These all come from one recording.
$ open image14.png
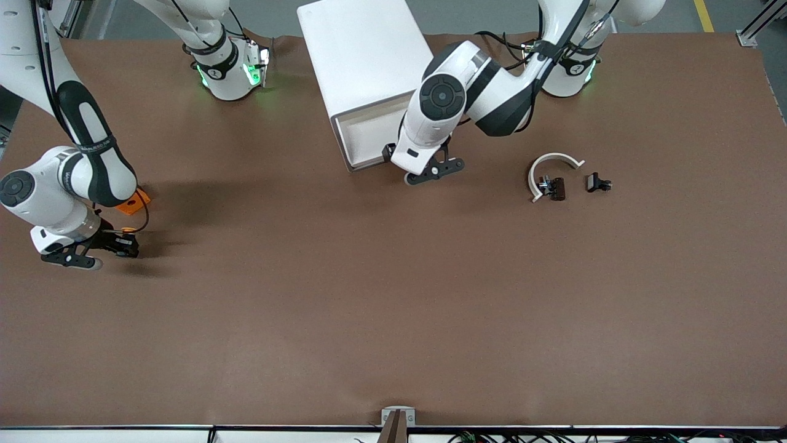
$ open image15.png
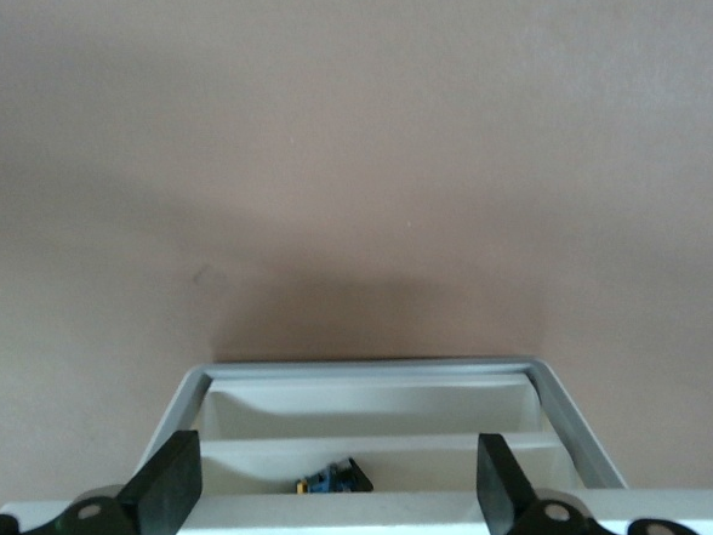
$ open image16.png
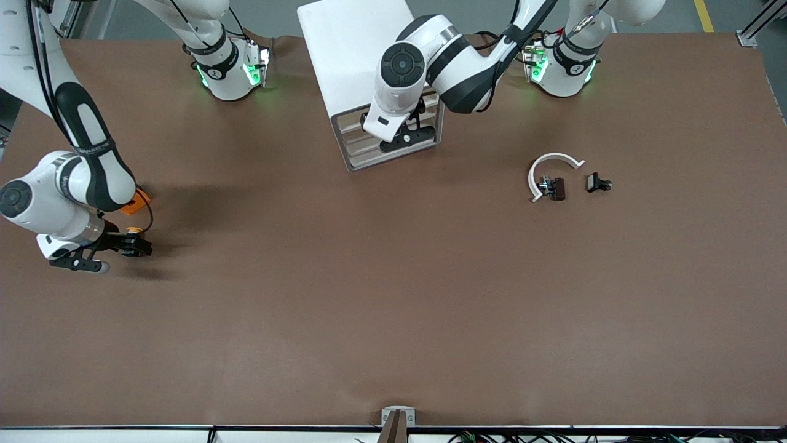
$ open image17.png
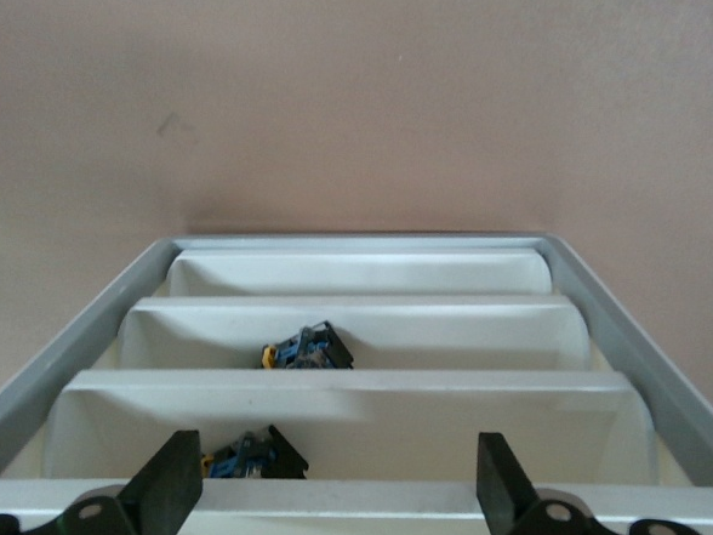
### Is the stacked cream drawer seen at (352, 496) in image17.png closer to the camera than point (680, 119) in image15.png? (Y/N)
Y.

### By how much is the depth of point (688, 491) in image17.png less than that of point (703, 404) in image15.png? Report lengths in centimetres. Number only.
24.3

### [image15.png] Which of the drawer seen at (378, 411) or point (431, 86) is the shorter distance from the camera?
point (431, 86)

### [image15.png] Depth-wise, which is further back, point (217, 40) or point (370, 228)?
point (370, 228)

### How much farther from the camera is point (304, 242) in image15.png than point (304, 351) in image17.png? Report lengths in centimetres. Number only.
7.9

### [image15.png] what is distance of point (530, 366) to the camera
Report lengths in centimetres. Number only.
36.5

